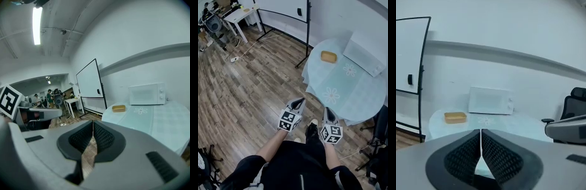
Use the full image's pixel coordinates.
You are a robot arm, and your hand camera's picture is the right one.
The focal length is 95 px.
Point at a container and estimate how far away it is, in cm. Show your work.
Pixel: (454, 118)
Edges: (444, 118), (467, 118)
Apparent size = 467 - 444 = 23 px
True size ≈ 16.9 cm
Distance = focal length * true size / apparent size = 95 * 16.9 / 23 = 69.8 cm
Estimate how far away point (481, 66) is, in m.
1.23
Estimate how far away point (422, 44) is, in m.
0.92
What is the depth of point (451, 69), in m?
1.23
